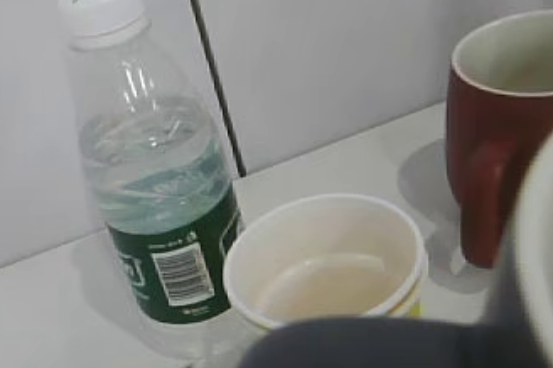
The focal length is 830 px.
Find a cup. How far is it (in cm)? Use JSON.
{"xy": [326, 255], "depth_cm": 32.9}
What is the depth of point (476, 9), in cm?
48.8
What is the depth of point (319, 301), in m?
0.317
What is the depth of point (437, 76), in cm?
50.5
